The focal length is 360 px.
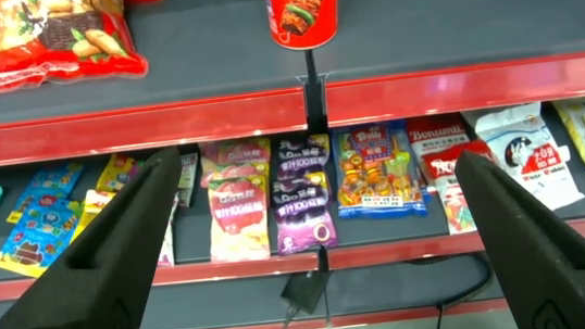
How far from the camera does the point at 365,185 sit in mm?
681

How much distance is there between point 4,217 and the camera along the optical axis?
807 mm

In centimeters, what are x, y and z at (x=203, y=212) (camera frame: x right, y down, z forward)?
(-17.9, 9.8, 72.2)

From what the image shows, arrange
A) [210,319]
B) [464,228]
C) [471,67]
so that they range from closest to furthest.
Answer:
[471,67]
[464,228]
[210,319]

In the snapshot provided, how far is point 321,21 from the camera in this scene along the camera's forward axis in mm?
321

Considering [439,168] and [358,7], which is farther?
[439,168]

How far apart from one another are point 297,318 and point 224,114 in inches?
31.01

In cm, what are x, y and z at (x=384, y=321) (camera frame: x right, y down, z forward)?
(25.8, 44.2, 98.4)

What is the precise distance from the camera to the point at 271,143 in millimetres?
785

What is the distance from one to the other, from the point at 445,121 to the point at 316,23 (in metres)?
0.548

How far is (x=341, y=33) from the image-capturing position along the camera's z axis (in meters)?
0.349

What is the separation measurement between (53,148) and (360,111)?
0.297 meters

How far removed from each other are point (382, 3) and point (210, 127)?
21.6cm

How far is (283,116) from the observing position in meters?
0.322

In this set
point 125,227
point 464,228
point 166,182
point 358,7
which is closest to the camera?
point 125,227

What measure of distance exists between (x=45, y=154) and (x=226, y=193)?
14.71 inches

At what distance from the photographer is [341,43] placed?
1.110 ft

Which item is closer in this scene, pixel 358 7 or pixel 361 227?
pixel 358 7

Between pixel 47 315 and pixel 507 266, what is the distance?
11.1 cm

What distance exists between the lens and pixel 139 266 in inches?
3.62

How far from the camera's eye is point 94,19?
0.328 meters

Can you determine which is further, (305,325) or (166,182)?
(305,325)

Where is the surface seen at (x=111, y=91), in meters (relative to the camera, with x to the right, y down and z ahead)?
(-0.169, -0.068, 0.336)
